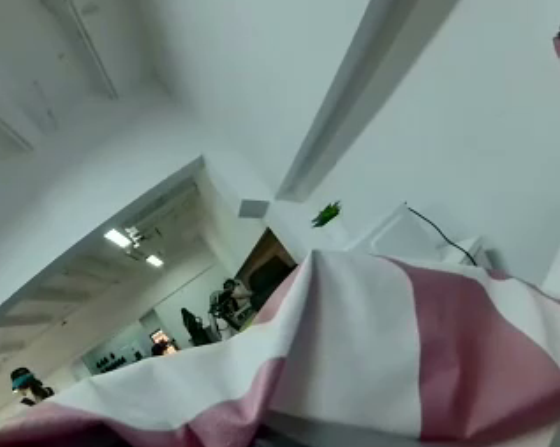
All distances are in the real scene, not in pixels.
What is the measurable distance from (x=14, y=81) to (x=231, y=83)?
1.638 meters

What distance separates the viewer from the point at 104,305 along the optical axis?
14.199 ft

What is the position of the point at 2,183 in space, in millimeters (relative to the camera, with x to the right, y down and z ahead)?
(-2380, -498, 1567)

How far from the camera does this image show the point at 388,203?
1306 mm

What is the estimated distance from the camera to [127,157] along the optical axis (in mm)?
1902

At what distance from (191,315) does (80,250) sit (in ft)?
12.596

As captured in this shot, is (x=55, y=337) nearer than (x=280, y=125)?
No

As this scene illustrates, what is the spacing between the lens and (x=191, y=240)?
5.229 meters

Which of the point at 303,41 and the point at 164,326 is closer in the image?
the point at 303,41

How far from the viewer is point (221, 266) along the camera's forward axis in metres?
5.419

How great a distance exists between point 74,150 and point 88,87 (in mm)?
609

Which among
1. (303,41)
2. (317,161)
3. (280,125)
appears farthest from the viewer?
(317,161)

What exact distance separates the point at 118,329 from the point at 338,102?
17.227 ft

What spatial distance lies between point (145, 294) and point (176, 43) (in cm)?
453.2

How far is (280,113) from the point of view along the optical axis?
4.235 ft

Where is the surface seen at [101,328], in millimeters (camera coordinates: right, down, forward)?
(-3474, 2035, 4162)

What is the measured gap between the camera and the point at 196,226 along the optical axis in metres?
5.209

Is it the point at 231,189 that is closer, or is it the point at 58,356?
the point at 231,189

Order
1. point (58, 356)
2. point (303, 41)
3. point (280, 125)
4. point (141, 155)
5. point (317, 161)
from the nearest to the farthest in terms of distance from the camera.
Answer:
point (303, 41), point (280, 125), point (317, 161), point (141, 155), point (58, 356)

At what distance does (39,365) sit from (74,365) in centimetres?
88.7

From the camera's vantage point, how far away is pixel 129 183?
1843 mm

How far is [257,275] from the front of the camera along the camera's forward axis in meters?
2.054

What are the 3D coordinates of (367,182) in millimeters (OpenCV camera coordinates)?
(424, -203, 1351)
